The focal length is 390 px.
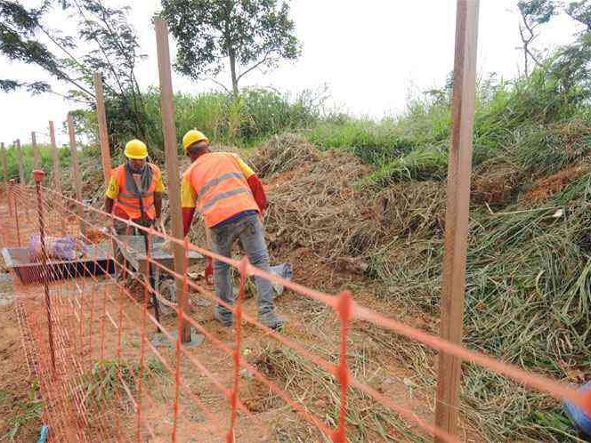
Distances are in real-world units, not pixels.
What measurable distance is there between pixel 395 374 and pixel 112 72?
383 inches

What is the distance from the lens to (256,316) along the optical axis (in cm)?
373

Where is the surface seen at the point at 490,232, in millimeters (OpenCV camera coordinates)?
(1782, 102, 3497)

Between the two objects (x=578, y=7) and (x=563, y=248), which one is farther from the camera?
(x=578, y=7)

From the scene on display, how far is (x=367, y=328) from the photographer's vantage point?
3245mm

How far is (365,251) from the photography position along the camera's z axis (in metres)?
4.29

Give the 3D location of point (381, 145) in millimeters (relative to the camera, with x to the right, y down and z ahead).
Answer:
(1250, -1105, 5635)

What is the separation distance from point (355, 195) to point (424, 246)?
135 centimetres

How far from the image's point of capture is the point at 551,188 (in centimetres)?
344

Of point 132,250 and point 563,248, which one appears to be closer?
point 132,250

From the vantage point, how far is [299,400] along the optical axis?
234 cm

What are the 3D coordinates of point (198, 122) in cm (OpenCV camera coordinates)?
(-219, -226, 901)

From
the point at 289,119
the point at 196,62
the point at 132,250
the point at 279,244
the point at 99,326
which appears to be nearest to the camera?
the point at 132,250

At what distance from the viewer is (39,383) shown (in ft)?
8.89

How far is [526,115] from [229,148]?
520 centimetres

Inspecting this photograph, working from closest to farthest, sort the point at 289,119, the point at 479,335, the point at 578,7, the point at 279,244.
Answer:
1. the point at 479,335
2. the point at 279,244
3. the point at 289,119
4. the point at 578,7

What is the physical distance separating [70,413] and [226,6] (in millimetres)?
13609

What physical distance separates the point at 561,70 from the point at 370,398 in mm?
4314

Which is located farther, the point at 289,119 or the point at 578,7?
the point at 578,7

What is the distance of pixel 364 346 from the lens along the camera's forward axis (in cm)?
296

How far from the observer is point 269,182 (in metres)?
6.19

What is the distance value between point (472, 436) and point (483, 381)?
0.47 m

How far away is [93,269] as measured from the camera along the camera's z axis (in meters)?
5.23
